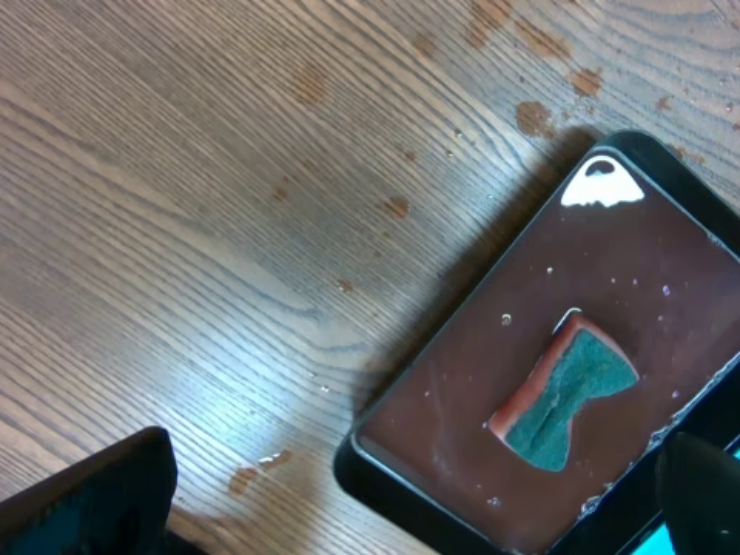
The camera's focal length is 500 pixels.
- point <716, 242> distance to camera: 29.0 cm
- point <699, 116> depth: 27.9 cm
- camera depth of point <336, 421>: 34.4 cm
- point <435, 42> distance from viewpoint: 28.4 cm
